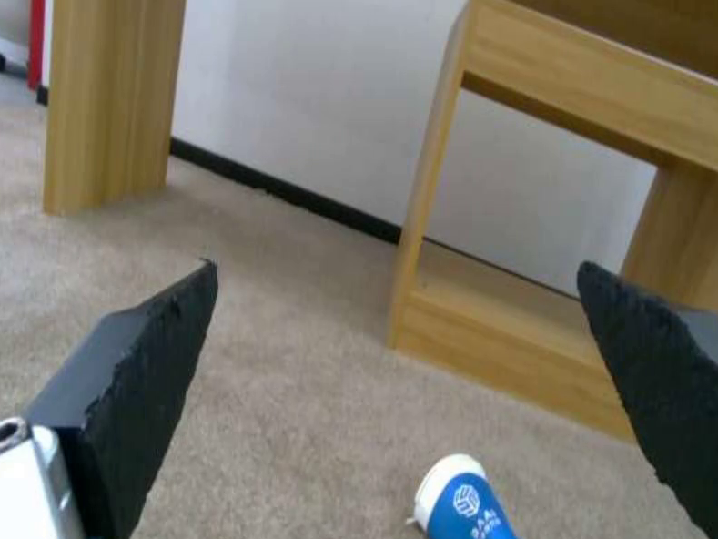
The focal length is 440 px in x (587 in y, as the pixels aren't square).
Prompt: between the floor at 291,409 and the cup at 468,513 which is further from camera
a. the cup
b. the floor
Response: b.

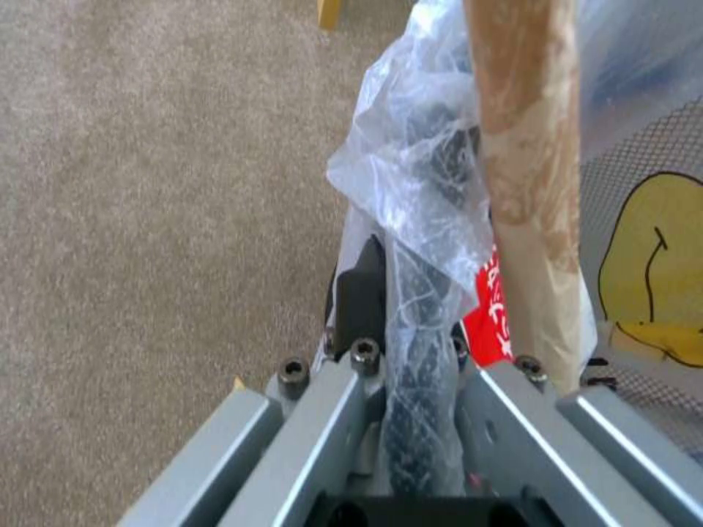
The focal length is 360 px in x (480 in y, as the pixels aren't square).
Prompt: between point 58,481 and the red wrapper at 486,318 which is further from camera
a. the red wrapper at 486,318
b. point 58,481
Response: b.

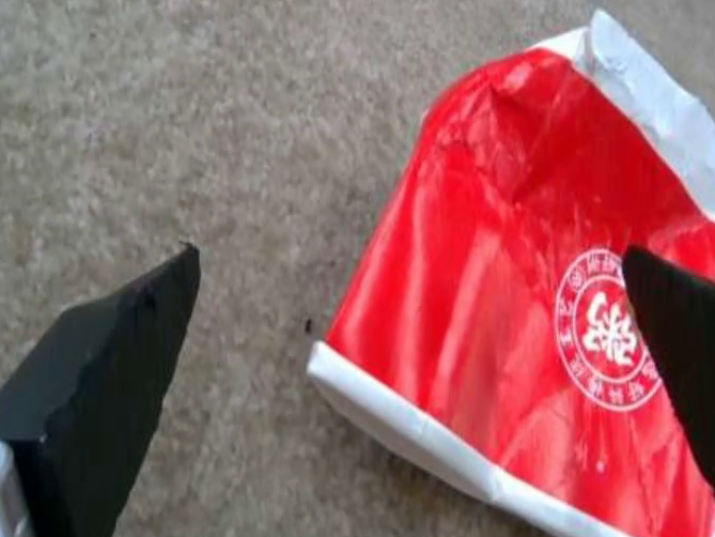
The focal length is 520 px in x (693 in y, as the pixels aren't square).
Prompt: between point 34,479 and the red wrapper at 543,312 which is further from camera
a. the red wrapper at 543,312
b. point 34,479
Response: a.

